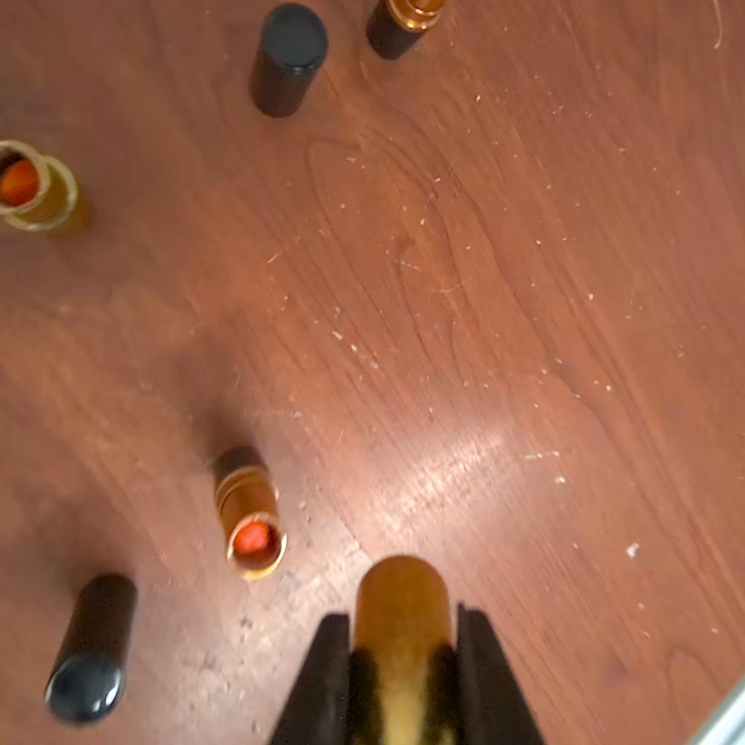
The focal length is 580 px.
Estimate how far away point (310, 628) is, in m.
0.231
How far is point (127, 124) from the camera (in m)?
0.202
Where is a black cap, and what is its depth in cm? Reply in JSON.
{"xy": [292, 49], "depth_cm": 17.5}
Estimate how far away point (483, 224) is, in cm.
25.3
